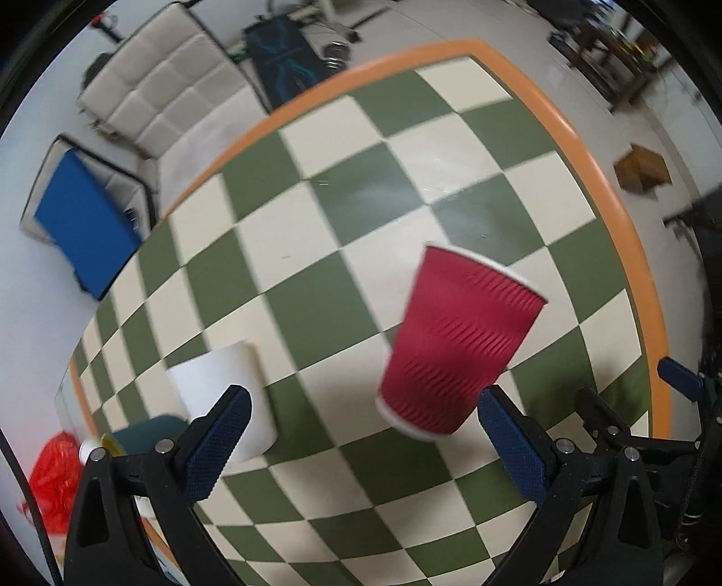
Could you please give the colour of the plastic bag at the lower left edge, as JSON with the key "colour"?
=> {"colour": "red"}
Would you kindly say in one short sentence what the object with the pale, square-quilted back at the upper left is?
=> It is a chair with a padded back.
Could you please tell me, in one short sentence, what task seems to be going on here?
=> The gripper seems to be reaching for a cup on the table.
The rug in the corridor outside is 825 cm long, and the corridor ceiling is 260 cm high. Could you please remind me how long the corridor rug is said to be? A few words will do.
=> 825 cm long
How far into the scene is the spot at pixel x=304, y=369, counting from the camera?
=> 23.4 cm
